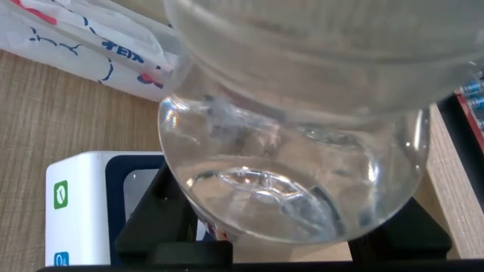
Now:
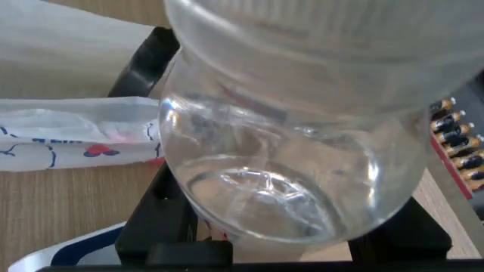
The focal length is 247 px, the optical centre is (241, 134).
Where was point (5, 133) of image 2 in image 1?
[86, 24]
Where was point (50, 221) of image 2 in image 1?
[87, 136]
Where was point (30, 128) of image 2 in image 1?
[109, 28]
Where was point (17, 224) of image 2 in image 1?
[58, 127]
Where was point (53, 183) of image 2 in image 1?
[95, 100]
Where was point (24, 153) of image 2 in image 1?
[84, 56]
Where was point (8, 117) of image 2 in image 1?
[92, 9]
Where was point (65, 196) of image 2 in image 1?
[103, 117]
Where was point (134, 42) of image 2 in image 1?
out of view
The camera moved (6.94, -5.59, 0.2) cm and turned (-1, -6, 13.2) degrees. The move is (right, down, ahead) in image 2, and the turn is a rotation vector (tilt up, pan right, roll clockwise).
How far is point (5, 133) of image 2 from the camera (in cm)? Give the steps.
Match in image 1: (86, 24)
Lens distortion: small
With the camera's turn undone = (86, 24) rotated by (1, 6, -13.2) degrees = (99, 59)
Disparity in x = 99 − 5 = 94 px
Pixels from centre = 99 − 241 = -142 px
Depth = (focal length × move right − pixels from centre × move ahead) ÷ disparity = (247 × 6.94 − (-142) × 0.2) ÷ 94 = (1714.18 − (-28.4)) ÷ 94 = 1742.58 ÷ 94 = 18.5 cm
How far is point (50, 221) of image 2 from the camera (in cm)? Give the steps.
Match in image 1: (87, 136)
Lens distortion: small
With the camera's turn undone = (87, 136) rotated by (1, 6, -13.2) degrees = (124, 162)
Disparity in x = 124 − 50 = 74 px
Pixels from centre = 124 − 241 = -117 px
Depth = (focal length × move right − pixels from centre × move ahead) ÷ disparity = (247 × 6.94 − (-117) × 0.2) ÷ 74 = (1714.18 − (-23.4)) ÷ 74 = 1737.58 ÷ 74 = 23.5 cm
